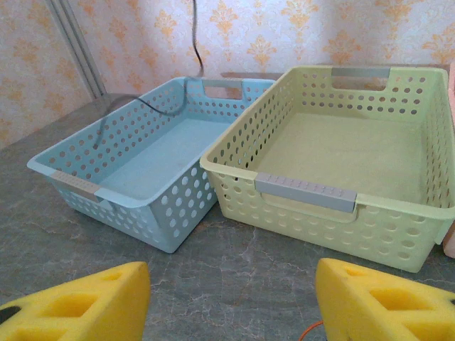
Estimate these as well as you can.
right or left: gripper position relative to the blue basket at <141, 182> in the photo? right
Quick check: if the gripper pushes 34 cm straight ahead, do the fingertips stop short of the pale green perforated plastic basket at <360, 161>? nope
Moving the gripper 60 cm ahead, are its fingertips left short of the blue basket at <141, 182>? nope
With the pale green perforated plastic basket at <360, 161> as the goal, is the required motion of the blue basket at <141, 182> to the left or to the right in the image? right
